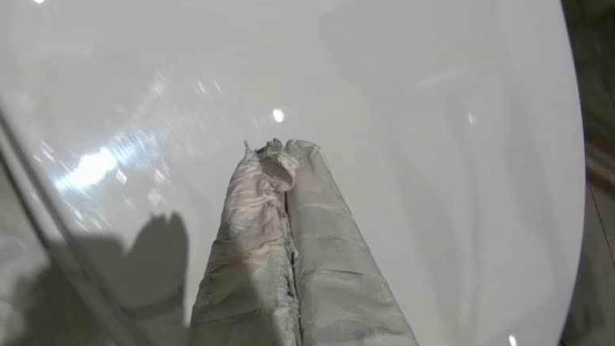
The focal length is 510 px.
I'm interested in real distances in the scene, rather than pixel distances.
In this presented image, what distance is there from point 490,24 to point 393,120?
0.376 feet

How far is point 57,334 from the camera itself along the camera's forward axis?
0.646 m

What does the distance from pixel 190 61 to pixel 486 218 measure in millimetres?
230

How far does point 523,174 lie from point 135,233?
0.916 feet

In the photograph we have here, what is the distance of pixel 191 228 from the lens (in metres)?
0.285

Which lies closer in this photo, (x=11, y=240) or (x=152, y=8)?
(x=152, y=8)

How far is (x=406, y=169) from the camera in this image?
1.156 feet

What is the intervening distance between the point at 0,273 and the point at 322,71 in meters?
0.539

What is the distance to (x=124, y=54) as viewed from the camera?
281 mm

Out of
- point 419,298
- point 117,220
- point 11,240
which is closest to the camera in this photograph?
point 117,220

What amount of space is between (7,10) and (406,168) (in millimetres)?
259

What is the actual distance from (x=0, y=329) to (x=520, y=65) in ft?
2.209

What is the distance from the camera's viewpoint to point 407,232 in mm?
348

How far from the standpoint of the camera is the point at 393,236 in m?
0.343

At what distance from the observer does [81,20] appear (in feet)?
0.901

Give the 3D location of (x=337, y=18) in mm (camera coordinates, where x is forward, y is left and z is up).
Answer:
(344, -18, 101)

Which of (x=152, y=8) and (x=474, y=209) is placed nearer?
(x=152, y=8)

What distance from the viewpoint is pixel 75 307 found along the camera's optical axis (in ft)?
2.140

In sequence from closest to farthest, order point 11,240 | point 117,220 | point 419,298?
point 117,220
point 419,298
point 11,240

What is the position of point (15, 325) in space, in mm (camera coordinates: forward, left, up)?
(634, 392, -205)

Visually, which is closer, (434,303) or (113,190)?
(113,190)

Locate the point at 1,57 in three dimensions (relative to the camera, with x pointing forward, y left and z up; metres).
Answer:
(0.255, 0.163, 0.063)

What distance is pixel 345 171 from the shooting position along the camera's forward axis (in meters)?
0.333
